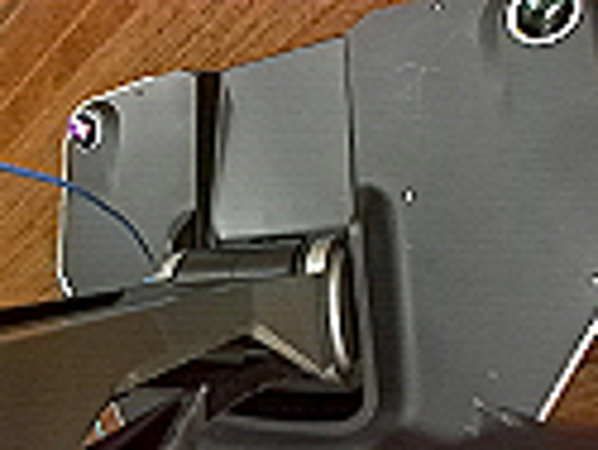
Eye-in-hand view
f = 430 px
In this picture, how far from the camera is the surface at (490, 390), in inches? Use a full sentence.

The range from the camera to the surface at (490, 390) is 14.5 inches.

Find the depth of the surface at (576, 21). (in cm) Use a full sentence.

In this image, the depth of the surface at (576, 21) is roughly 37.4 centimeters.

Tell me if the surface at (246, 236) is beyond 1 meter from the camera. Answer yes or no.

no

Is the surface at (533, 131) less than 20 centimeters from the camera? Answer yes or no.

no

